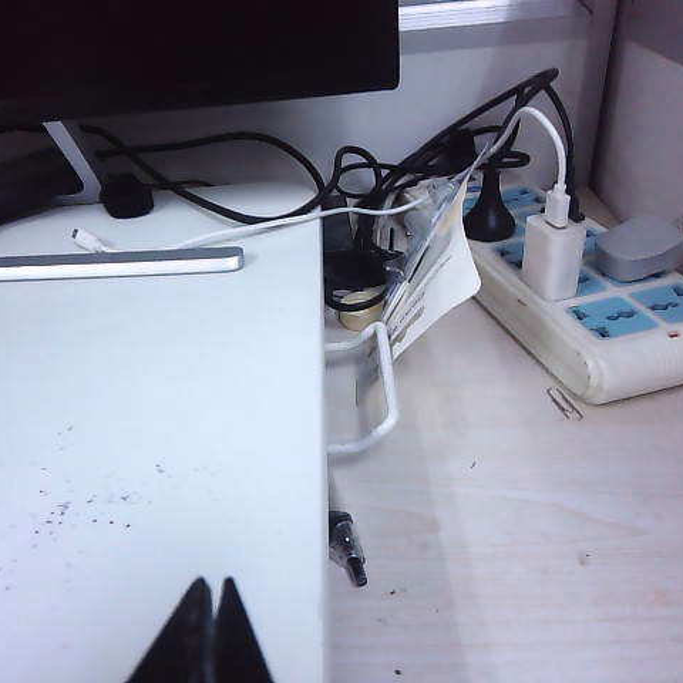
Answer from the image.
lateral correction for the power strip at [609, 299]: right
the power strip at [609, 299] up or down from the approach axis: down
